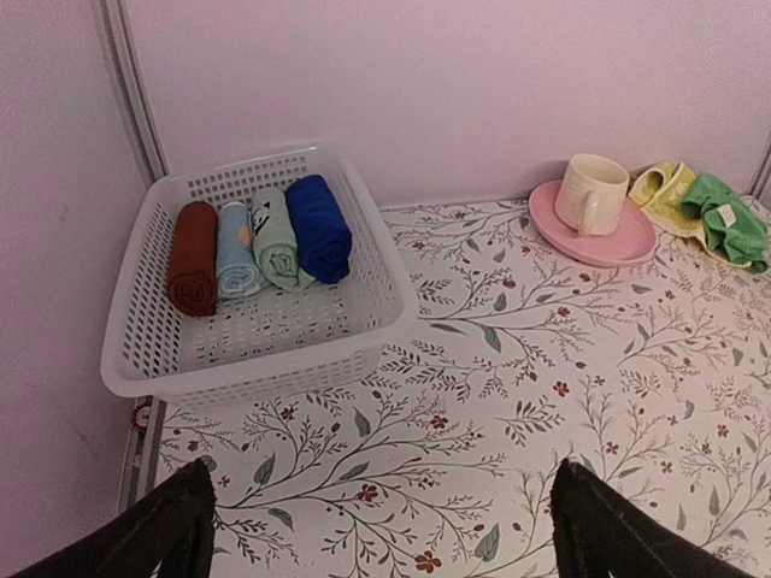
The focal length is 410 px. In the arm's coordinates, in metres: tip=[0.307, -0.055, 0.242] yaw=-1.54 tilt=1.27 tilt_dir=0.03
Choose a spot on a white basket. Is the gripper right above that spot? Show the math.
White basket: at (170, 361)
Spot straight below the gripper: below the picture
Gap right in the picture ≈ -0.212 m
Gap up in the picture ≈ 0.184 m
Picture right, in the arm's axes = (cos(yaw), sin(yaw)) = (cos(-1.54), sin(-1.54)) = (0.031, -1.000)
Picture up, in the arm's axes = (-sin(yaw), cos(yaw)) = (1.000, 0.031)
Move = gap right * picture right + gap up * picture up = -0.212 * (0.031, -1.000) + 0.184 * (1.000, 0.031) = (0.177, 0.218) m
New position = tip + move = (0.307, -0.055) + (0.177, 0.218) = (0.484, 0.163) m
Distance to move = sqrt(0.177^2 + 0.218^2) = 0.281 m
Lined up (within 0.02 m)? 0.281 >= 0.02, so no
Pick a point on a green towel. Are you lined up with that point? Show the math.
Green towel: at (274, 243)
Spot straight below the gripper: below the picture
Gap right in the picture ≈ -0.116 m
Gap up in the picture ≈ 0.311 m
Picture right, in the arm's axes = (cos(yaw), sin(yaw)) = (cos(-1.54), sin(-1.54)) = (0.031, -1.000)
Picture up, in the arm's axes = (-sin(yaw), cos(yaw)) = (1.000, 0.031)
Move = gap right * picture right + gap up * picture up = -0.116 * (0.031, -1.000) + 0.311 * (1.000, 0.031) = (0.307, 0.126) m
New position = tip + move = (0.307, -0.055) + (0.307, 0.126) = (0.614, 0.071) m
Distance to move = sqrt(0.307^2 + 0.126^2) = 0.332 m
Lined up (within 0.02 m)? 0.332 >= 0.02, so no
